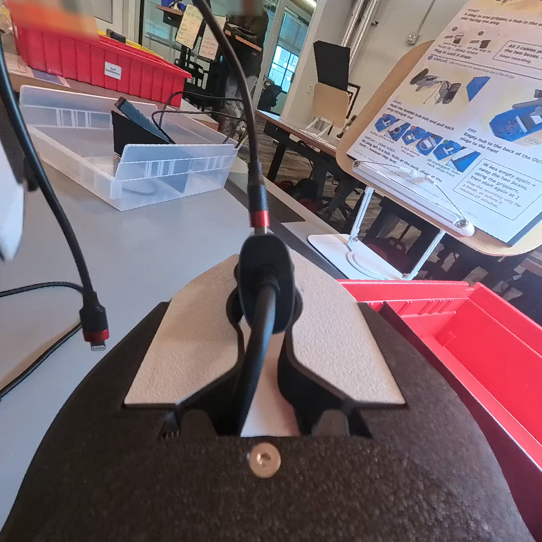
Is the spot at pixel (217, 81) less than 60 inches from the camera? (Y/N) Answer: N
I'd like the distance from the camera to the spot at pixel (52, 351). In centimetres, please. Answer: 20.3
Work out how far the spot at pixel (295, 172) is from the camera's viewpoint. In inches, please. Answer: 156.7
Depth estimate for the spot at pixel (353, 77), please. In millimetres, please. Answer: 4656
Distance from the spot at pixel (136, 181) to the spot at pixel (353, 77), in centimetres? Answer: 558.0
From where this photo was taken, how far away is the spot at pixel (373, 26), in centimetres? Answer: 431.2
